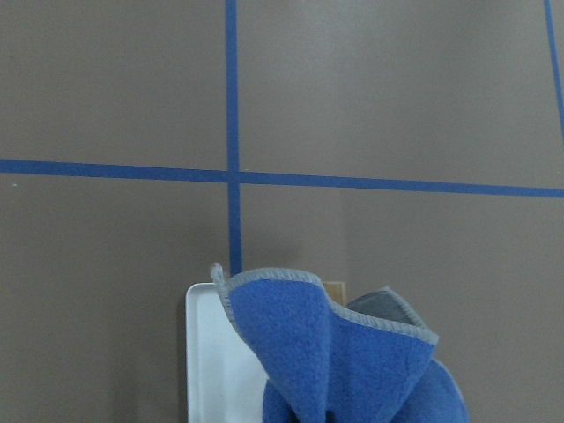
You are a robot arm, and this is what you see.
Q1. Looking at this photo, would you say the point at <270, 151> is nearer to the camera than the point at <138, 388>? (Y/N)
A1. N

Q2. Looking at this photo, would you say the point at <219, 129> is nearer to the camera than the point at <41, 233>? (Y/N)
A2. N

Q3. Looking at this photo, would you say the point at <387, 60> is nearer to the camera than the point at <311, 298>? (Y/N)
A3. N

